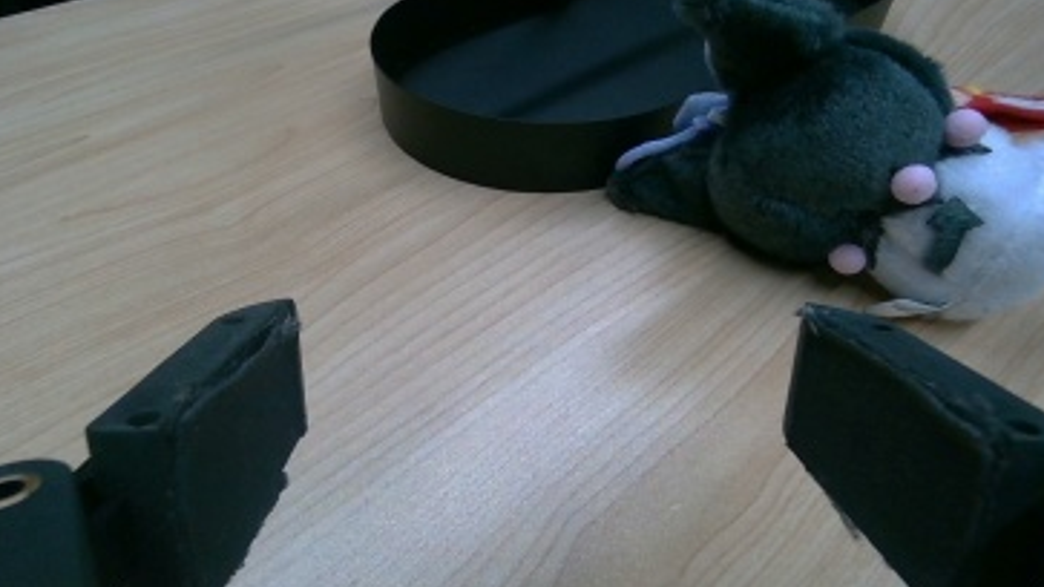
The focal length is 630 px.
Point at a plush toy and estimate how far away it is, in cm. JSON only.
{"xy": [826, 162], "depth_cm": 17.1}
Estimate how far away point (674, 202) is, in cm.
22.1
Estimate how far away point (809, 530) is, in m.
0.149
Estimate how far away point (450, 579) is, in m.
0.143
